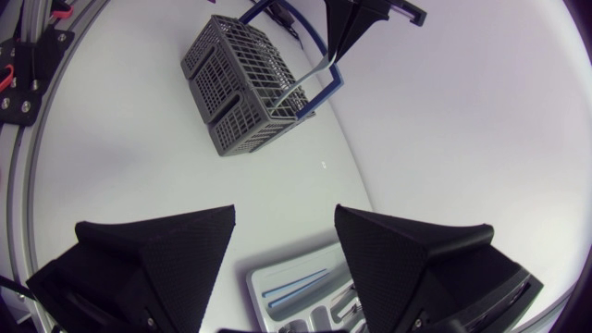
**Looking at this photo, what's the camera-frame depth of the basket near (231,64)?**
I'd say 27.6 centimetres.

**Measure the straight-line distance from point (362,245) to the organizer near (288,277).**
approx 28.2 centimetres

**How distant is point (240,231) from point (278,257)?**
Close to 8.4 centimetres.

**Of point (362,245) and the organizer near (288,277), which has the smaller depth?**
The nearer one is point (362,245).

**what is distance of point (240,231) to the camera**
Point (240,231) sits about 28.9 centimetres away.

